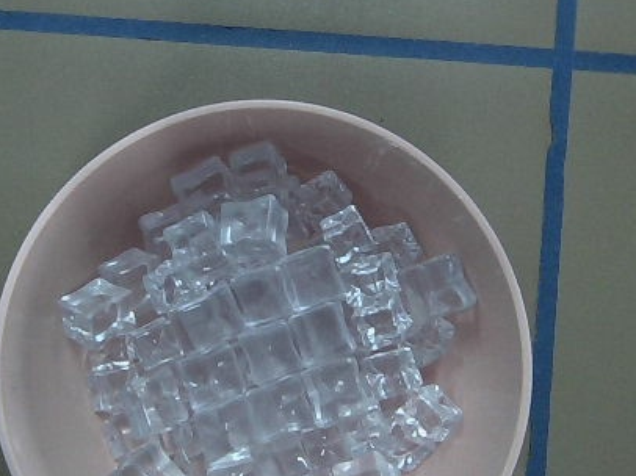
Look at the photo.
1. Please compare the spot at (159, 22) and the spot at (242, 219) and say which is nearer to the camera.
spot at (242, 219)
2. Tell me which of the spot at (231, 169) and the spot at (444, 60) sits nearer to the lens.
spot at (231, 169)
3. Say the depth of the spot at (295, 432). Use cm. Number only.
31
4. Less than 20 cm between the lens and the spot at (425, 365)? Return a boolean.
False
